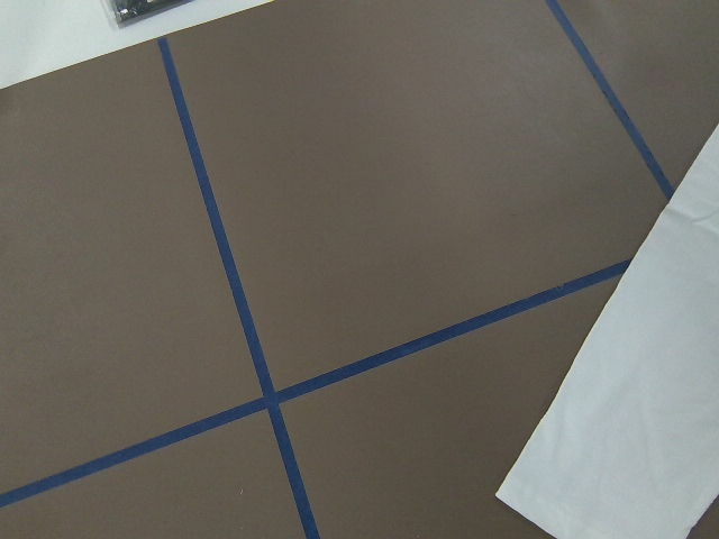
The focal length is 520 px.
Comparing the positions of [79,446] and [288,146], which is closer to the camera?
[79,446]

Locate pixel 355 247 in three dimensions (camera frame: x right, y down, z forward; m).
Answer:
(-0.004, -0.023, 0.473)

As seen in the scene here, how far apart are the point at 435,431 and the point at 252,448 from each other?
149 mm

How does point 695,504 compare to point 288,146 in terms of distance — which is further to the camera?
point 288,146

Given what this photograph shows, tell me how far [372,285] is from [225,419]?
16.7 cm

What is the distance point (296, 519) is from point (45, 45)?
1.900 feet

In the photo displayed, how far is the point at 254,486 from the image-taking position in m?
0.41

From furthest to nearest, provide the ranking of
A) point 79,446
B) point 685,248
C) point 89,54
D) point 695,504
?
point 89,54 > point 685,248 > point 79,446 > point 695,504

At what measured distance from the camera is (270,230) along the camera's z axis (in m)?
0.48

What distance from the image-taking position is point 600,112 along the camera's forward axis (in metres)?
0.51

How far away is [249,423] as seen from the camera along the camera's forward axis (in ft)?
1.41

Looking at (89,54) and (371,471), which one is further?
(89,54)

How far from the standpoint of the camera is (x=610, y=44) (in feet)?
1.74

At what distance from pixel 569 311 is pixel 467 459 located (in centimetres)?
15.2

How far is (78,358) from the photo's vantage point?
1.479 feet

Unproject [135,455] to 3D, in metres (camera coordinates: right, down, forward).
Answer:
(-0.183, 0.149, 0.425)

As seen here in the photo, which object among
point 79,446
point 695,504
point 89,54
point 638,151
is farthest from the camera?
point 89,54

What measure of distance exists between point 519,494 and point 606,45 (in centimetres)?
44.1

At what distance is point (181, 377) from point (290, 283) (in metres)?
0.12

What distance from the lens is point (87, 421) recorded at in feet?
1.43

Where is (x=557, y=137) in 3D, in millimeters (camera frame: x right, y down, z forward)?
(189, -129, 500)

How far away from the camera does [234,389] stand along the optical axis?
0.44 m

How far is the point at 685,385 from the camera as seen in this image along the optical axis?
16.70 inches
